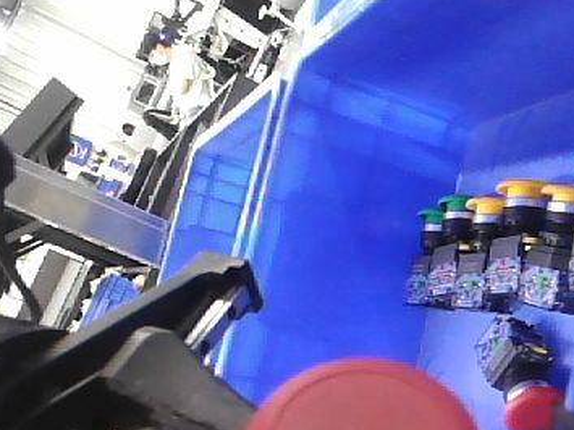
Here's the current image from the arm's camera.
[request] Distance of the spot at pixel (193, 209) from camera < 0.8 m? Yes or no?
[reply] no
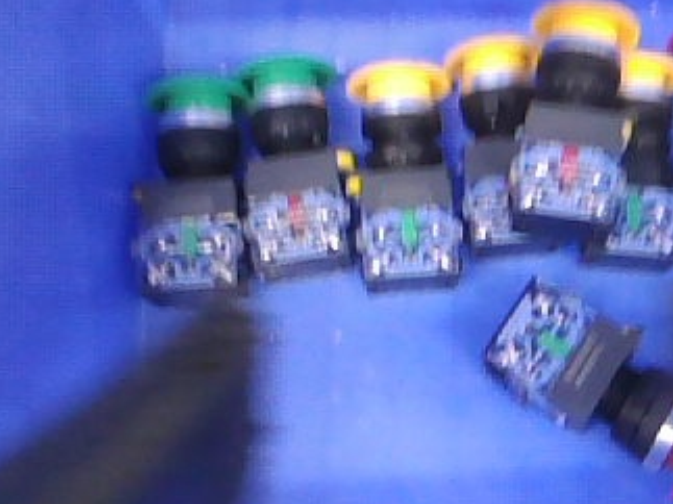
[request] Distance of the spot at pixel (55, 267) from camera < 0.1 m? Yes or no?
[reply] no
